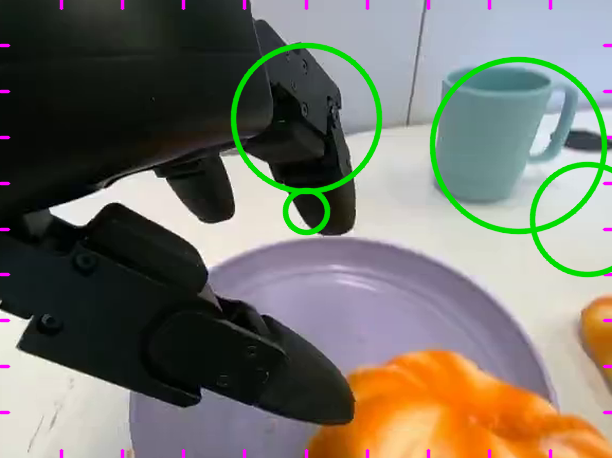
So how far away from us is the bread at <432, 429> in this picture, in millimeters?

143 mm.

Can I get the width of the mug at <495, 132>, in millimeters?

108 mm.

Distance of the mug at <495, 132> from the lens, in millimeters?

327 mm.

